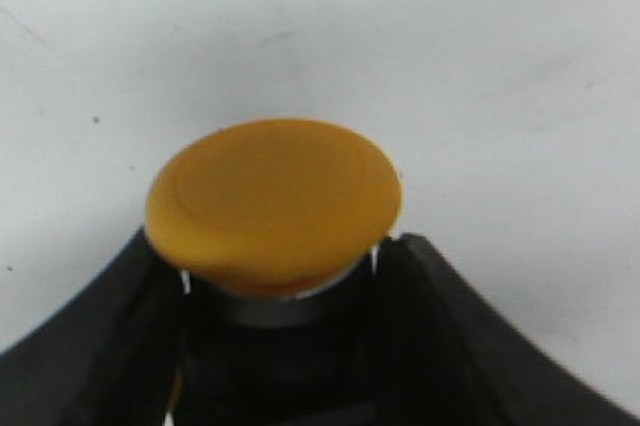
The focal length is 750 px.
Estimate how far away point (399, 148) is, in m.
0.21
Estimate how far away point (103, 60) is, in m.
0.20
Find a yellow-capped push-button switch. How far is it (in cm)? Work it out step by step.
Position in the image: (268, 208)
Edges: (147, 208), (397, 208)
Size in the image = 397 − 147 = 250 px
Physical size ≈ 3.6 cm
Distance from the camera = focal length × physical size ÷ size in the image = 750 × 3.6 ÷ 250 = 10.8 cm
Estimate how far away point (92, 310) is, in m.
0.09
